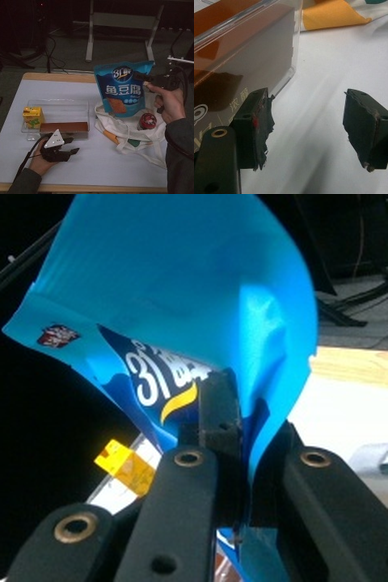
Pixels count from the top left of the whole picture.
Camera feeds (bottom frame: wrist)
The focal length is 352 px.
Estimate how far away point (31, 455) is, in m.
1.23
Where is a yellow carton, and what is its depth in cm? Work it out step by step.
Location: (125, 464)
Edges: (117, 481), (138, 452)
Size in pixels = √((138 - 117)² + (481 - 452)²) = 36 px
Physical size ≈ 4.4 cm
Depth = focal length × physical size / size in pixels = 352 × 4.4 / 36 = 43.0 cm
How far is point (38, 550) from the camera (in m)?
0.05
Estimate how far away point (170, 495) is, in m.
0.06
